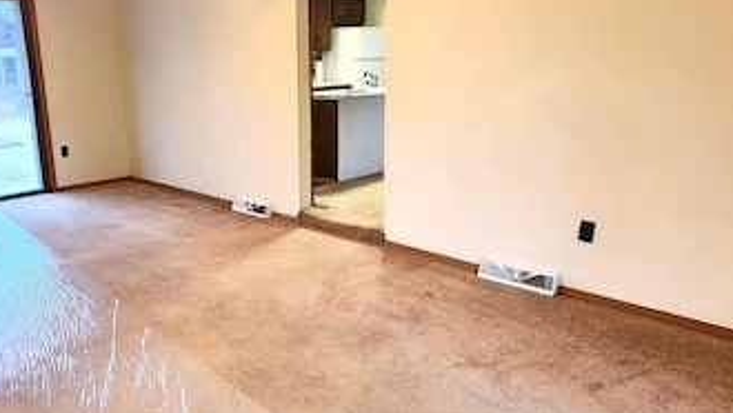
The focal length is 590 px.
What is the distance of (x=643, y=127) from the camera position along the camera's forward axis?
3.07 meters

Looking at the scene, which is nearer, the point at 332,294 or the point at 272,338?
the point at 272,338

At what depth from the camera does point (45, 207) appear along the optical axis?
16.8 ft

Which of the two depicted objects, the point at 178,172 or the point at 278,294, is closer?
the point at 278,294

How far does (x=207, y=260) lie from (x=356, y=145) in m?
2.44

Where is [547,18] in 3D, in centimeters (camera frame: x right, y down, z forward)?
(91, -98, 323)

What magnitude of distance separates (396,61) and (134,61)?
338cm

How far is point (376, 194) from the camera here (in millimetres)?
5413

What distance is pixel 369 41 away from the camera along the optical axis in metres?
7.01

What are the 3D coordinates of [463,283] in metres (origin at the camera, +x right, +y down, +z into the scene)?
(0.54, 0.45, 3.60)

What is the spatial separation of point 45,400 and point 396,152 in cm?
258

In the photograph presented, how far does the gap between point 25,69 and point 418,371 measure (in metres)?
5.01

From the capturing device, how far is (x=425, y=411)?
2318mm

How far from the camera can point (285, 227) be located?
4614mm

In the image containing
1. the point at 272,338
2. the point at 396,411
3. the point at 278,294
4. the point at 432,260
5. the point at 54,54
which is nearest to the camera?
the point at 396,411

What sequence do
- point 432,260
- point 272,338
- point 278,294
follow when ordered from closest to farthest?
point 272,338, point 278,294, point 432,260

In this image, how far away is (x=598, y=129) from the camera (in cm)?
320

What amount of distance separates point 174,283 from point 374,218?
1.69 metres

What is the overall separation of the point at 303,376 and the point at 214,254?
1729mm

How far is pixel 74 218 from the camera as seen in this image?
15.7ft

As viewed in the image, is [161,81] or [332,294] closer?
[332,294]

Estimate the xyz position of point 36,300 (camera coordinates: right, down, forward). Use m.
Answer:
(-1.89, 0.54, 3.14)

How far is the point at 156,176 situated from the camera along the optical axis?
609 centimetres
